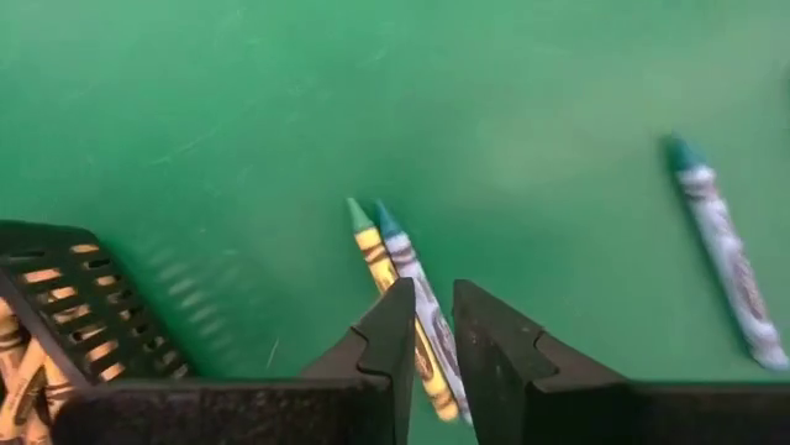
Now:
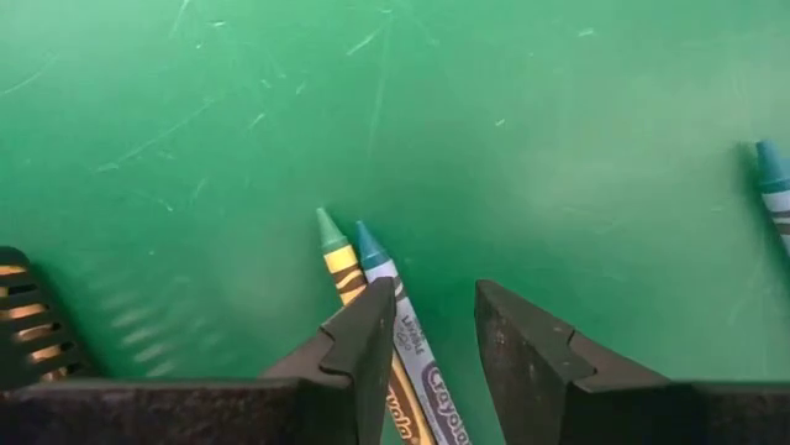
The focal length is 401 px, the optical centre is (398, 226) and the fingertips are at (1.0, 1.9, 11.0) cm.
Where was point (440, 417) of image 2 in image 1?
[445, 350]
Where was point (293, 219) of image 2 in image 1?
[323, 202]
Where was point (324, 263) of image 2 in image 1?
[354, 241]
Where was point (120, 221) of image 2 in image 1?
[174, 205]
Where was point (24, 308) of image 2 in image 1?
[103, 278]
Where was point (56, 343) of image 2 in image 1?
[128, 307]
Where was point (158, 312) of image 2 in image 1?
[209, 280]
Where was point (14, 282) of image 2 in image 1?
[92, 258]
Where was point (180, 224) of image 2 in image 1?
[225, 206]
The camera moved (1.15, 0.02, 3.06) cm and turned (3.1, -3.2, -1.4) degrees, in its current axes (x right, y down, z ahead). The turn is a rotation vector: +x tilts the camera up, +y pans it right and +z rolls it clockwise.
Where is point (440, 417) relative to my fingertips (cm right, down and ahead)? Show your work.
Match in image 1: (445, 350)
Lens distortion: small
Corrected for the turn = (445, 350) rotated by (-3.1, 3.2, 1.4) degrees = (466, 377)
Parallax in y = 377 - 417 = -40 px
Pixels from centre = 377 - 226 = 151 px
Depth = (focal length · move down - pixels from centre · move ahead) / parallax = (401 · 0.02 - 151 · 3.06) / (-40) = (8.02 - 462.06) / (-40) = -454.04 / (-40) = 11.4 cm
Right of the camera = (x - centre x) · depth / focal length = (440 - 398) · 11.4 / 401 = 1.2 cm
Down from the camera = (y - centre y) · depth / focal length = (417 - 226) · 11.4 / 401 = 5.4 cm
From the fingertips = (right, down, depth) - fingertips = (1.2, 5.4, 11.4) - (1.0, 1.9, 11.0) = (0.2, 3.5, 0.4) cm
Would the fingertips close on that exact spot? no
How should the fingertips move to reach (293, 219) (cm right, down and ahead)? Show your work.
Match in image 1: (323, 202)
Lens distortion: small
Corrected for the turn = (323, 202) rotated by (-3.1, 3.2, 1.4) degrees = (346, 222)
Parallax in x = 346 - 293 = 53 px
Pixels from centre = 346 - 398 = -52 px
Depth = (focal length · move right - pixels from centre · move ahead) / parallax = (401 · 1.15 - (-52) · 3.06) / 53 = (461.15 - (-159.12)) / 53 = 620.27 / 53 = 11.7 cm
Right of the camera = (x - centre x) · depth / focal length = (293 - 398) · 11.7 / 401 = -3.1 cm
Down from the camera = (y - centre y) · depth / focal length = (219 - 226) · 11.7 / 401 = -0.2 cm
From the fingertips = (right, down, depth) - fingertips = (-3.1, -0.2, 11.7) - (1.0, 1.9, 11.0) = (-4.1, -2.1, 0.7) cm
Would the fingertips close on that exact spot? maybe
